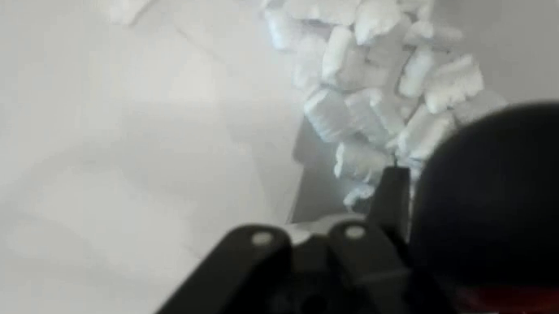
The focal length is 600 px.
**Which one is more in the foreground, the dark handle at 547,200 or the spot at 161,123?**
the dark handle at 547,200

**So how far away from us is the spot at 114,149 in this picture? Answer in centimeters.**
33.2 cm

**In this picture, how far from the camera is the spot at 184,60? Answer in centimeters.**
30.4 cm

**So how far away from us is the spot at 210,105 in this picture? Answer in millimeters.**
315 mm

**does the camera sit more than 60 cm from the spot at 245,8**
nope

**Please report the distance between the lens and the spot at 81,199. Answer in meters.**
0.348 m

